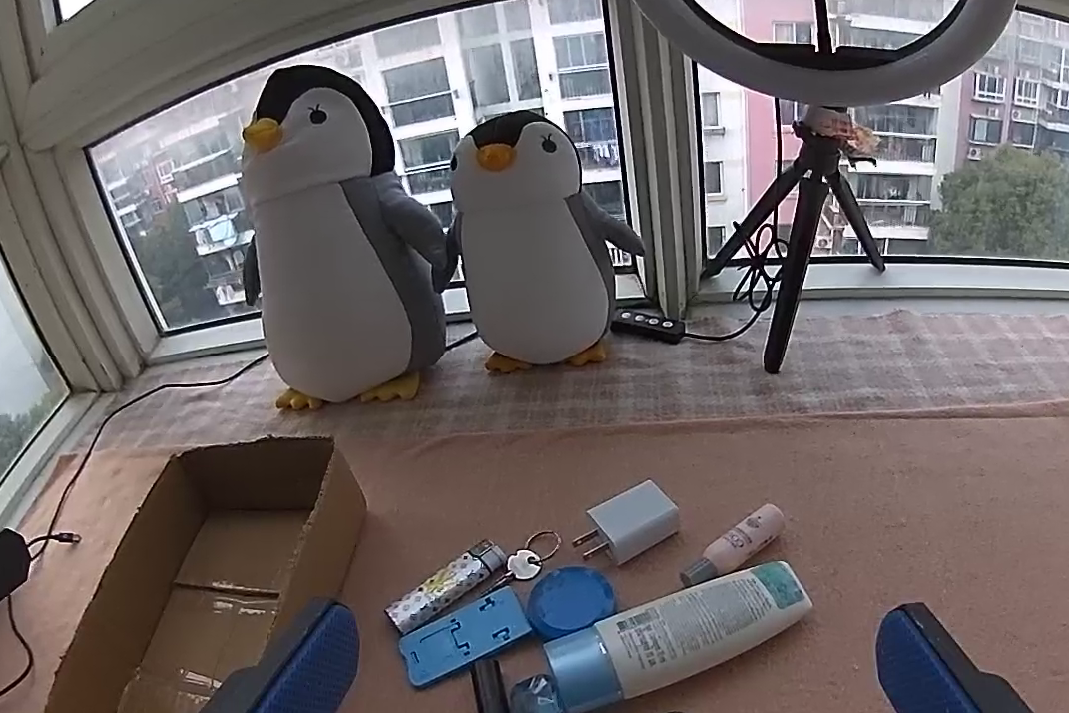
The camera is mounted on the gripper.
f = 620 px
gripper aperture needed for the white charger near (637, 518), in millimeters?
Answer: roughly 39 mm
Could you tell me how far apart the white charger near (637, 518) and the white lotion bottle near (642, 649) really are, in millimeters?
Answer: Just about 92 mm.
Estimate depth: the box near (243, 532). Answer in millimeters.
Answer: 407 mm or so.
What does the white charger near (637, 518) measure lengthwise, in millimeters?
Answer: Approximately 63 mm.
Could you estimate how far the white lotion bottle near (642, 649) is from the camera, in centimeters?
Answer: The depth is 29.3 cm.
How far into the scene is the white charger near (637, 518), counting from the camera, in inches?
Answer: That's 14.4 in.
